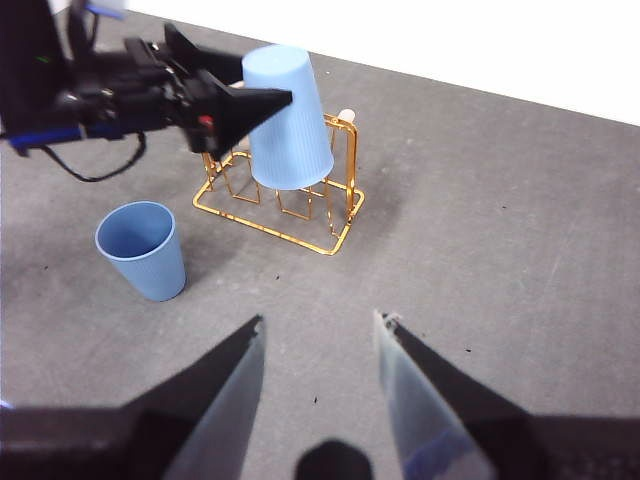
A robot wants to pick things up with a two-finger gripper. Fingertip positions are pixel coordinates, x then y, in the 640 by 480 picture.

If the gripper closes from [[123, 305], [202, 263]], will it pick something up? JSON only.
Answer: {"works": false, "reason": "misses"}

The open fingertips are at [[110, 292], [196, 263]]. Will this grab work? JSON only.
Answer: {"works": false, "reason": "slips"}

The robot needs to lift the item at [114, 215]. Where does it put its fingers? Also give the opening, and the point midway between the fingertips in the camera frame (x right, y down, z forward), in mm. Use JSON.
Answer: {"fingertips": [[103, 263], [182, 228]], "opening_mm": 90, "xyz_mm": [-207, 8, 510]}

